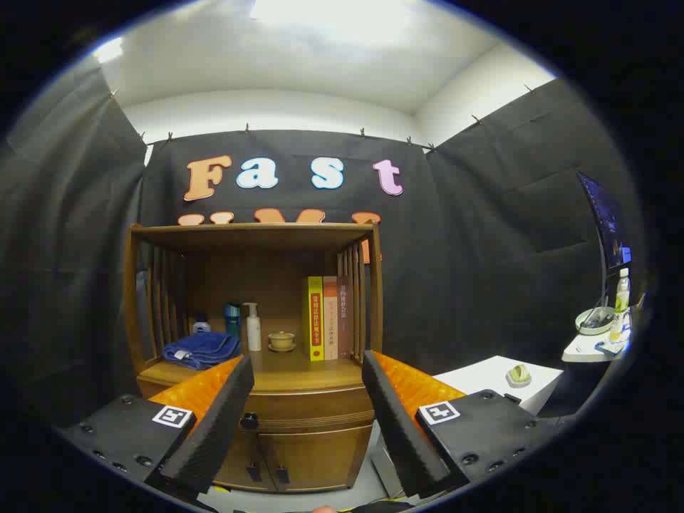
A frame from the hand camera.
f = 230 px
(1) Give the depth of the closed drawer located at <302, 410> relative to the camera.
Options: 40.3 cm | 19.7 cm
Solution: 40.3 cm
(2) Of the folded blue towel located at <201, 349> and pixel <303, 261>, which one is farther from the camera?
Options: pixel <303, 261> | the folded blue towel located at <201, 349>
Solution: pixel <303, 261>
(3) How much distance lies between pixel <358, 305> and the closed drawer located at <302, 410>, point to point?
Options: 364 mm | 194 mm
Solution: 364 mm
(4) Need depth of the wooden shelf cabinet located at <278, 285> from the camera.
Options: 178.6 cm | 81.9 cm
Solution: 81.9 cm
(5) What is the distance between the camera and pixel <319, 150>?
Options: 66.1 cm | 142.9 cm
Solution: 142.9 cm
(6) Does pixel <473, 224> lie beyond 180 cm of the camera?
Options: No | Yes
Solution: No
